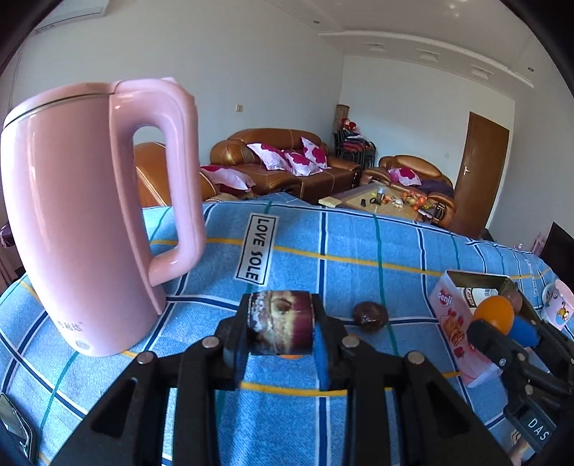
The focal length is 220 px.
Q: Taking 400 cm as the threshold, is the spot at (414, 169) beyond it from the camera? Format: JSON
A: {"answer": false}
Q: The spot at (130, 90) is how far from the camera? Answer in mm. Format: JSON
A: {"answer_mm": 88}
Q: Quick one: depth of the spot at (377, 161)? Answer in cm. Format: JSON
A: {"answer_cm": 369.3}
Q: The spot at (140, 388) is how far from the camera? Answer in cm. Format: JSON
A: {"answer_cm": 4.9}
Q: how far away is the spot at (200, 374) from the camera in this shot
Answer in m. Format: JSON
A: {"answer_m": 0.060}
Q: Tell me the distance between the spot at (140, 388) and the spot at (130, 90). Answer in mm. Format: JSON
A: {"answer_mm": 158}
